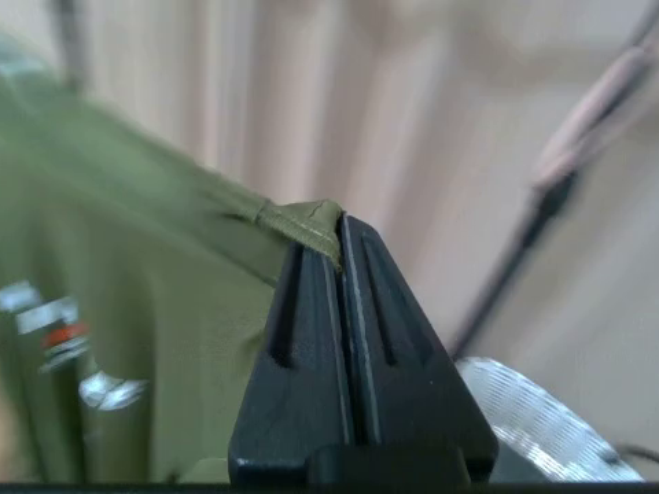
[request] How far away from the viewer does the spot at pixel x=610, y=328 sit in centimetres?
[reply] 89.6 centimetres
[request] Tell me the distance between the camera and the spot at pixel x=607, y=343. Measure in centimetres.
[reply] 91.7 centimetres
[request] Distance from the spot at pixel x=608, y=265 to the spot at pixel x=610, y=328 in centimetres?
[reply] 15.6 centimetres
